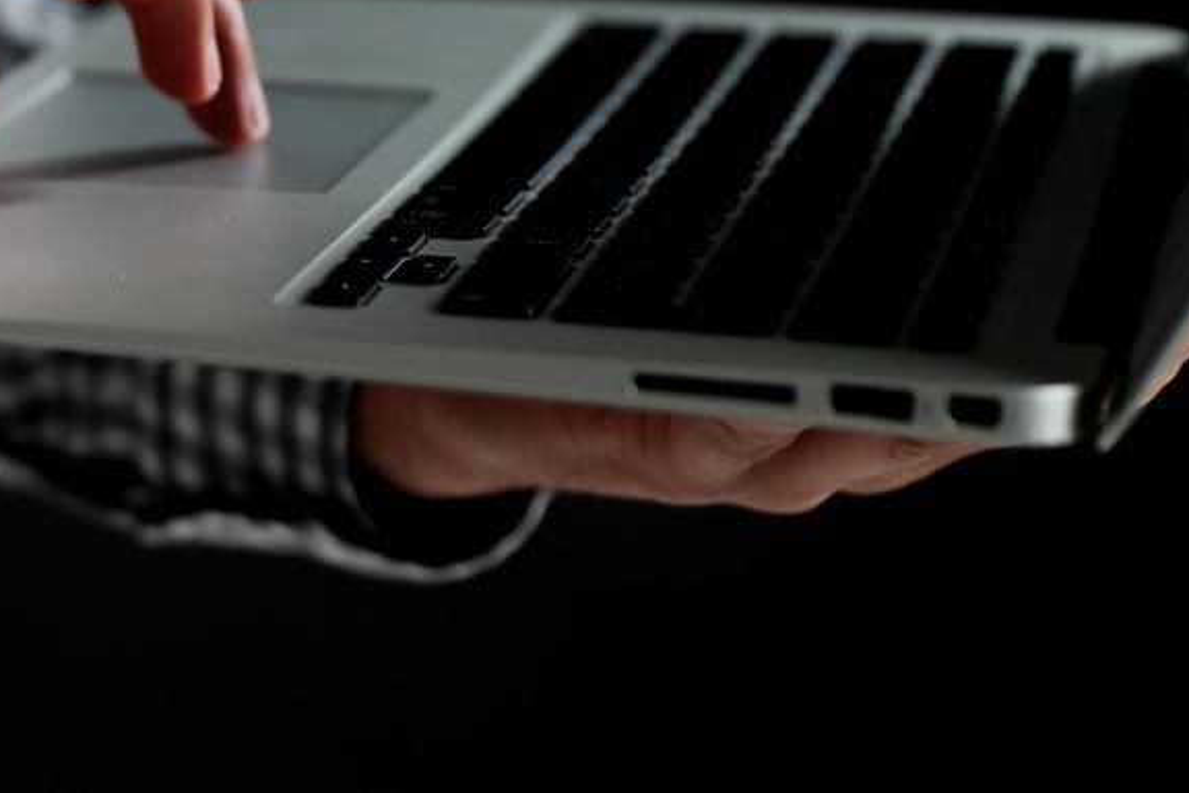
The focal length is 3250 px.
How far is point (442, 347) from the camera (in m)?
0.46
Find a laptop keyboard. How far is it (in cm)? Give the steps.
Pixel: (735, 193)
Edges: (308, 298), (1043, 157)
Apparent size = sqrt((1043 - 308)**2 + (298 - 157)**2) = 748 px
True size ~ 12.0 cm
Distance = focal length * true size / apparent size = 3250 * 12.0 / 748 = 52.1 cm
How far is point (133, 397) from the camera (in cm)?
63.9
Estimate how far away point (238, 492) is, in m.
0.63
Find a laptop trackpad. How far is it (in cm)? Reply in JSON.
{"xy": [174, 145], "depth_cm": 56.5}
